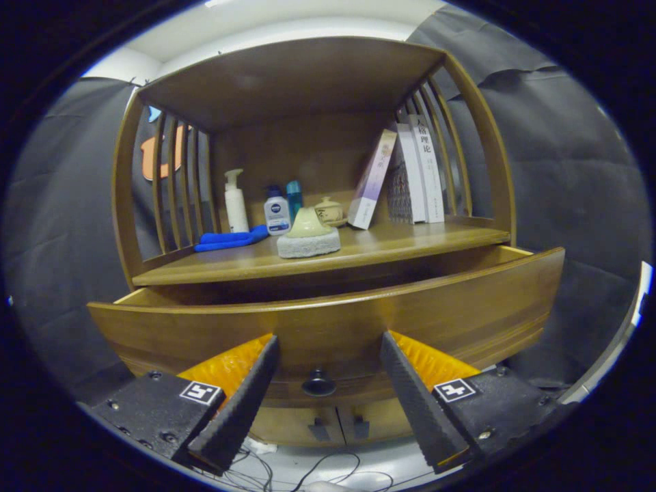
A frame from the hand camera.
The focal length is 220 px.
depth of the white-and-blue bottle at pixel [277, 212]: 51 cm
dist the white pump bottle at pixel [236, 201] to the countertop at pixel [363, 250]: 36 cm
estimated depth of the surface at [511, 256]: 20 cm
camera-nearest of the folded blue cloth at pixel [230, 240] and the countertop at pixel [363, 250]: The countertop
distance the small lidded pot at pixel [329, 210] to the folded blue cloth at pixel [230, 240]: 22 cm
